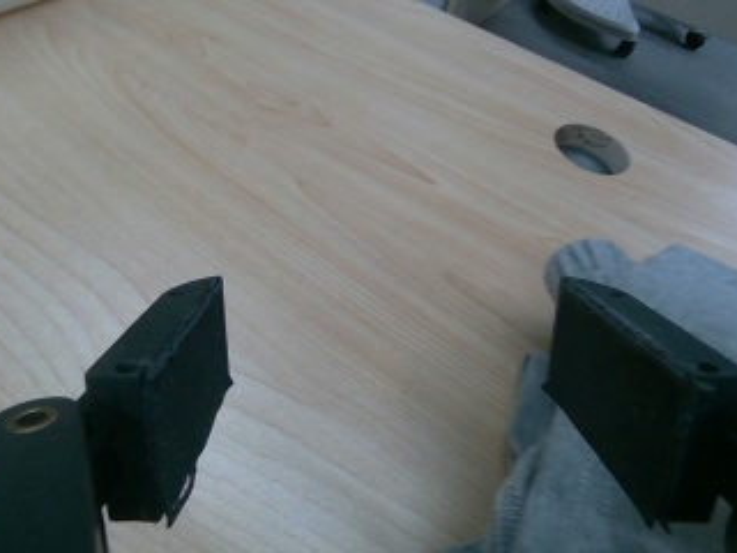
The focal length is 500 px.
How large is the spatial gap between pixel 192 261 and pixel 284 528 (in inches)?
4.65

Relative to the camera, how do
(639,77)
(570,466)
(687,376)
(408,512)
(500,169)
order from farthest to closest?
(639,77) → (500,169) → (408,512) → (570,466) → (687,376)

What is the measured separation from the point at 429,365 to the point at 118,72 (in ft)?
0.819

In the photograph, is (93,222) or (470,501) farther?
(93,222)

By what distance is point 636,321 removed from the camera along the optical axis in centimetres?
8.0

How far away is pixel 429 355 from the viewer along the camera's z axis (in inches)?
8.42

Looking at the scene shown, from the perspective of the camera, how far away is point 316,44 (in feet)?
1.134

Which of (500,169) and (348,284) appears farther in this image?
(500,169)

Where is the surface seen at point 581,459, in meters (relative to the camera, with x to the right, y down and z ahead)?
(0.057, 0.049, 0.135)

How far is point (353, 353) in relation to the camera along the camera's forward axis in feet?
0.681

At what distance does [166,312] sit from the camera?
8.1 centimetres

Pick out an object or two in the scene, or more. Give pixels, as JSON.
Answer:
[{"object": "cloth", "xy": [692, 323]}]

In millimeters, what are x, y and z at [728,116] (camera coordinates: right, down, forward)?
(1118, -498, 1593)

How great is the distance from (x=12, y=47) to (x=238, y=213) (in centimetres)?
19.0

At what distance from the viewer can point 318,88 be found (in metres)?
0.314

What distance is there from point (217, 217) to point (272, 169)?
44 mm

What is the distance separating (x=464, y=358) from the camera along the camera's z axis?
21.6 centimetres

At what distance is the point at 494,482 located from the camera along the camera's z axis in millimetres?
186
